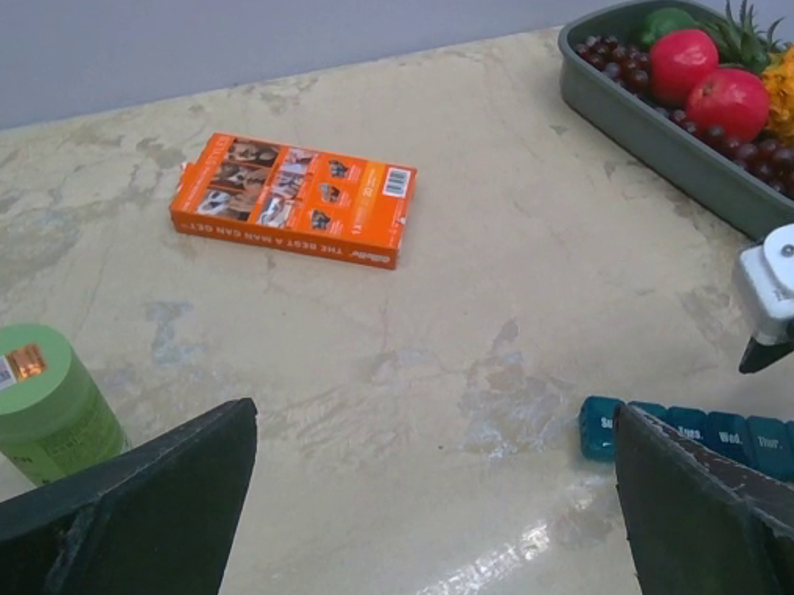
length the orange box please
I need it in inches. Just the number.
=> 7.0
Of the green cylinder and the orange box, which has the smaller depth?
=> green cylinder
